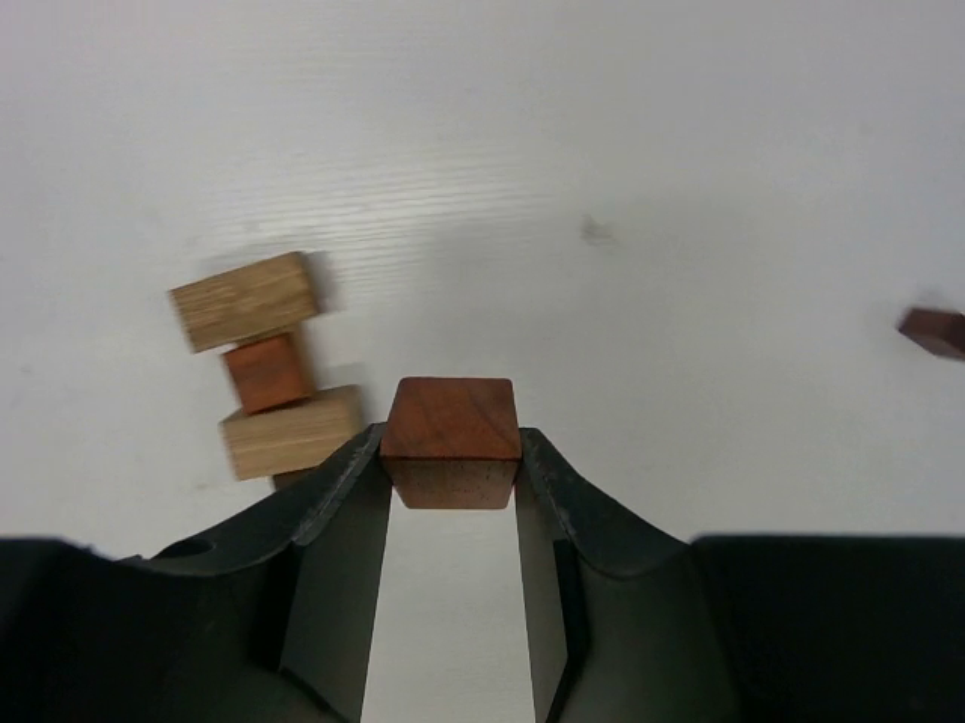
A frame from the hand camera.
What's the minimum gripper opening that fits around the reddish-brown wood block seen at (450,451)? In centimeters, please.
3.0 cm
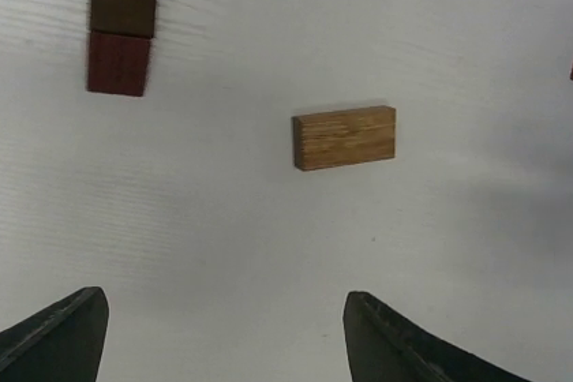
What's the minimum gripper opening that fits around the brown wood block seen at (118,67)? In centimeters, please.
2.8 cm
